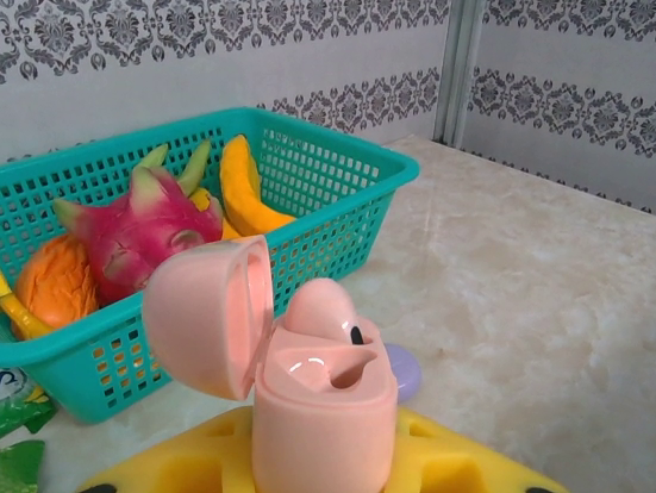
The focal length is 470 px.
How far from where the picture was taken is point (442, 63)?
774mm

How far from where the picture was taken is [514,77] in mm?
723

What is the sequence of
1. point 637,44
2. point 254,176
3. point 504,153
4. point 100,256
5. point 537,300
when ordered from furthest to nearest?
point 504,153
point 637,44
point 254,176
point 537,300
point 100,256

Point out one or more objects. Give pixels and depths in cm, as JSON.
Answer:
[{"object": "open case", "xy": [324, 435], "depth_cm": 5.7}]

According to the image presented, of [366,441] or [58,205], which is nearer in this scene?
[366,441]

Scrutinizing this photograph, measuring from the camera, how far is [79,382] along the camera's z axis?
0.257 meters

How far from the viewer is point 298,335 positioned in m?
0.083

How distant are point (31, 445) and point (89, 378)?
0.067 metres

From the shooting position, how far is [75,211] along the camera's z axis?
1.168 ft

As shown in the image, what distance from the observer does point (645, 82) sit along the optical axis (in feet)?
1.964

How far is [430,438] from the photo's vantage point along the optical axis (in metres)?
0.074

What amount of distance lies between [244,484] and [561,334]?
1.254ft

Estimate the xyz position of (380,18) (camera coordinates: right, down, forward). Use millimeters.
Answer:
(71, -309, 648)

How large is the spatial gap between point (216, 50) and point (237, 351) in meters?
0.507

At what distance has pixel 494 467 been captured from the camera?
0.066 m

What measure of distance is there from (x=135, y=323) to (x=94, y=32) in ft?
1.006

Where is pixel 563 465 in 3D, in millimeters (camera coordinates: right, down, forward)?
(144, 134, 282)

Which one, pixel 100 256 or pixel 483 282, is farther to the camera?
pixel 483 282
